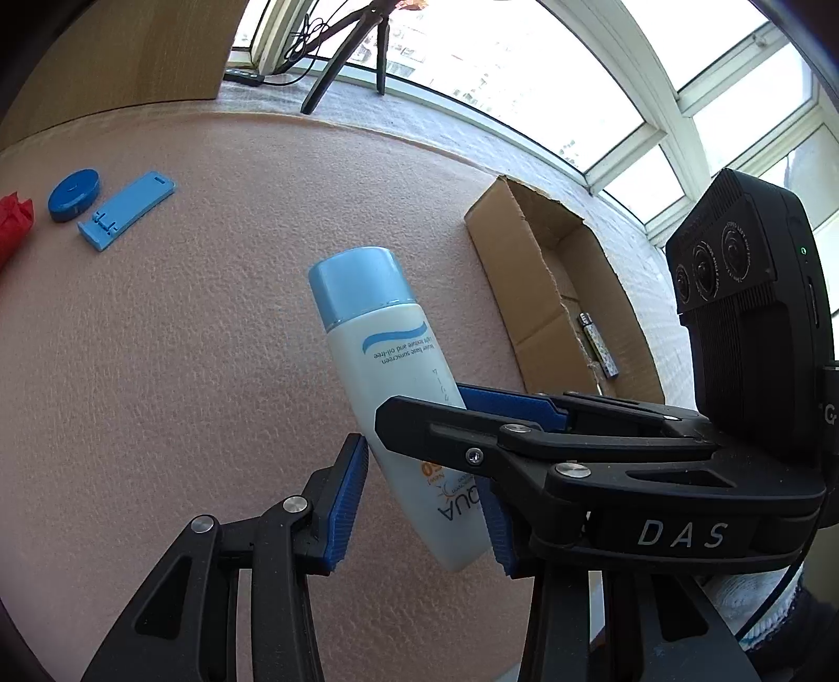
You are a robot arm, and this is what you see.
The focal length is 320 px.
[request] Teleop here, how wide is the blue cap at (362, 280) so I can set the jaws? A rough figure will do.
[reply] 4 cm.
[request] Please report the distance between the lens and the blue cap at (362, 280). A rough figure will do.
[reply] 12 cm.
